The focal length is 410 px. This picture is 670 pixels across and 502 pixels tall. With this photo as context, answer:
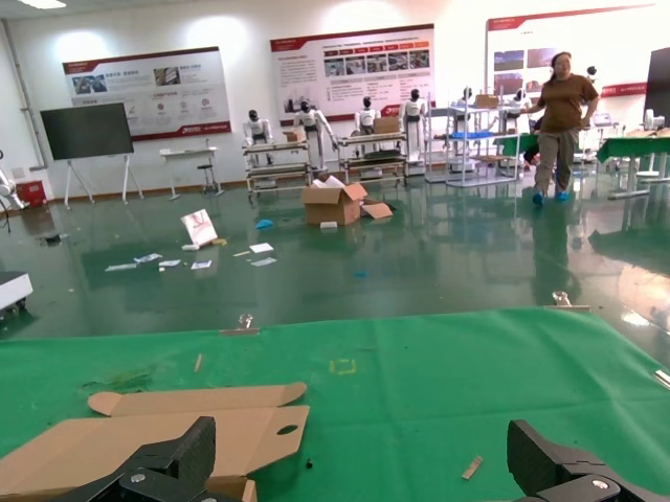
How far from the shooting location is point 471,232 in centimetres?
411.4

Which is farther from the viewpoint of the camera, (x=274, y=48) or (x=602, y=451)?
(x=274, y=48)

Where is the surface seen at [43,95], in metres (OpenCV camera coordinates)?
(-4.535, -2.440, 6.257)

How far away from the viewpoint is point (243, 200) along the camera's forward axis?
20.701 ft

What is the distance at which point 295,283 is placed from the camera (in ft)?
10.316

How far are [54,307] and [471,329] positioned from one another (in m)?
3.230

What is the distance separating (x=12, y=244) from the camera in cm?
475.2

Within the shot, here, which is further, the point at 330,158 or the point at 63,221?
the point at 330,158

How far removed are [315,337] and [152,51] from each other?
22.846 ft

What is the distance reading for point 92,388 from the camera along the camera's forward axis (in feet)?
2.040

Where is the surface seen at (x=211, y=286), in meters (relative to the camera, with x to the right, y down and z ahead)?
(-0.978, 0.254, 3.201)

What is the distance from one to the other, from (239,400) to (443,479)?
288 mm

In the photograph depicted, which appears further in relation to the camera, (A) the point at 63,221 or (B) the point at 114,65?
(B) the point at 114,65

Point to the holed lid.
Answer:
(158, 438)

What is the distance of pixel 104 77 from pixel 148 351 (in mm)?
7033

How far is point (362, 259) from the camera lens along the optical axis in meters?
3.540

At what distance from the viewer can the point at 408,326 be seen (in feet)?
2.379

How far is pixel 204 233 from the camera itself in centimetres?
407.8
